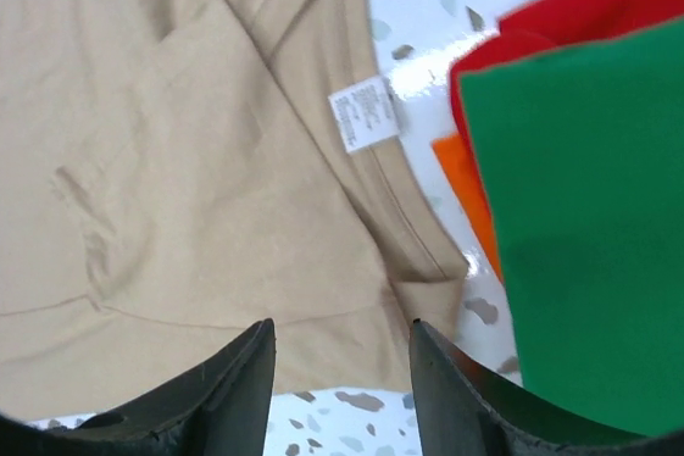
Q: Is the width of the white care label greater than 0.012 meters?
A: yep
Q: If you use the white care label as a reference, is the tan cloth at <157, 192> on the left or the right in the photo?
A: left
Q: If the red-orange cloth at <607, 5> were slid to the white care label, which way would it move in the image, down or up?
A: down
